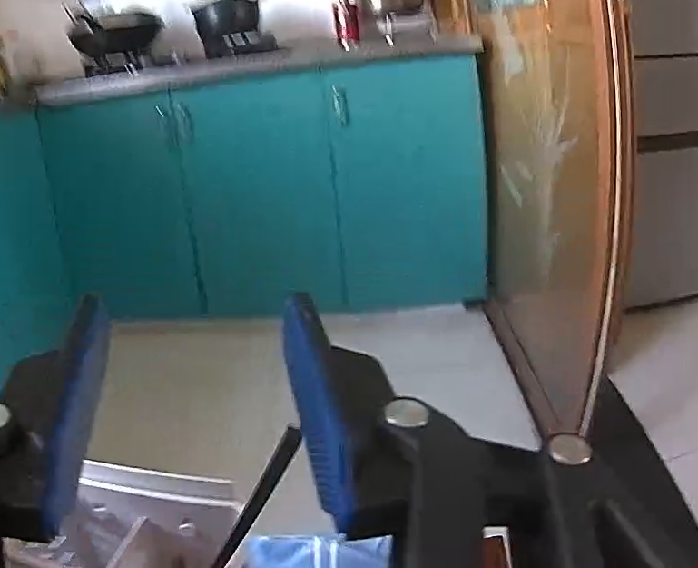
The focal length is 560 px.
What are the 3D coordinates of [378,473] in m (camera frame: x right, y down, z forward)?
(0.005, 0.027, 0.078)

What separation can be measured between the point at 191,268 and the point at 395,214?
0.614 meters

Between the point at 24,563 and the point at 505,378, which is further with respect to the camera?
the point at 505,378

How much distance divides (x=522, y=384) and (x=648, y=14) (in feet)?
3.217

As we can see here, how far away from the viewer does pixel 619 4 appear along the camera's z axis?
682mm

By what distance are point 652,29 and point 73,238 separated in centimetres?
179.4

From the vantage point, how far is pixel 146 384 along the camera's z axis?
1426 mm

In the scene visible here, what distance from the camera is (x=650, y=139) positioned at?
52.88 inches

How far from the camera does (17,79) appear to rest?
1.796 metres

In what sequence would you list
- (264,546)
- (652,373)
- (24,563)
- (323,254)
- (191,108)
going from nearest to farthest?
(24,563) → (264,546) → (652,373) → (191,108) → (323,254)

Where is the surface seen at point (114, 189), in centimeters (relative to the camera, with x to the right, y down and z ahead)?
(-68.0, -26.7, 151.4)

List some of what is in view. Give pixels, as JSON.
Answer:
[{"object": "grey fridge", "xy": [690, 34]}]

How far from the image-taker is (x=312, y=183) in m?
1.522

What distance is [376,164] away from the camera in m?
1.508

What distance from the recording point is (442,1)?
5.678 feet

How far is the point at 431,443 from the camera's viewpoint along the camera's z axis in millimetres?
82

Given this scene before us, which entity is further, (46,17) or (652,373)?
(46,17)

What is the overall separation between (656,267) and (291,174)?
1116mm
